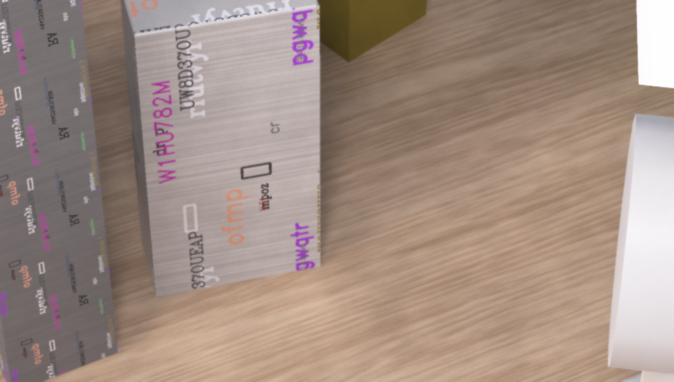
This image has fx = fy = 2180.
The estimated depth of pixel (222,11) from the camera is 101 cm.
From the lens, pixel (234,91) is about 104 cm away.
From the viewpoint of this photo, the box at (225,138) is 106 cm away.
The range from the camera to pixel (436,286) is 113 cm.
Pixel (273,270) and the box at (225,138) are 10 cm apart.
